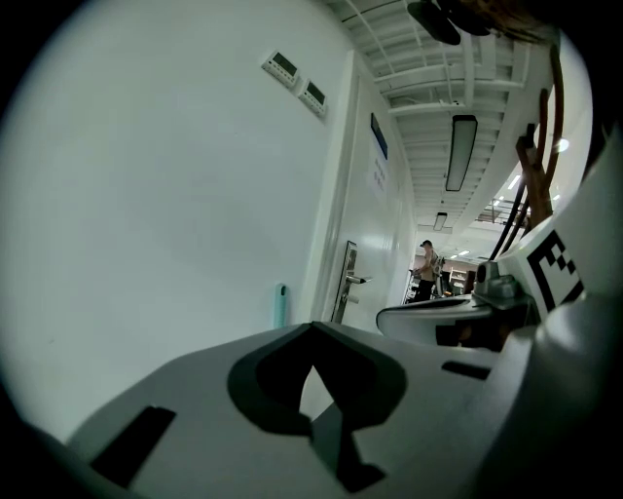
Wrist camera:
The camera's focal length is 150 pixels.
The camera is separated from pixel (x=298, y=182) by 30.8 centimetres.
Of pixel (x=236, y=322) and pixel (x=406, y=267), the lower depth value goes to pixel (x=236, y=322).
Looking at pixel (x=256, y=282) and pixel (x=305, y=320), the camera sits closer to pixel (x=256, y=282).
Pixel (x=342, y=295) sits 51.9 centimetres from the camera.
